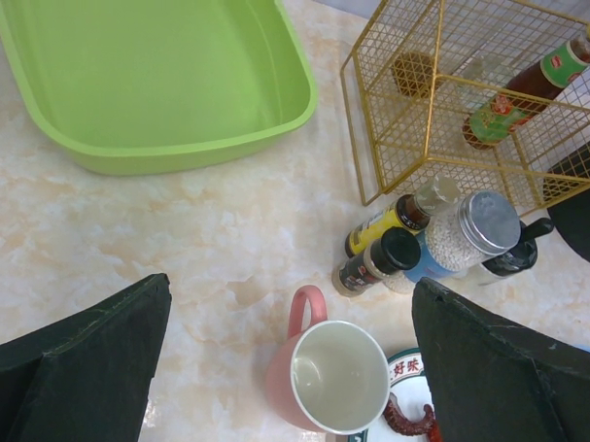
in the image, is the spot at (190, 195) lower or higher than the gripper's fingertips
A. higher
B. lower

A. higher

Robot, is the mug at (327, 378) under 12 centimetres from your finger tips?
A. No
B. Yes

A. No

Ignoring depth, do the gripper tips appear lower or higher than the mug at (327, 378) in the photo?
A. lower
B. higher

B. higher

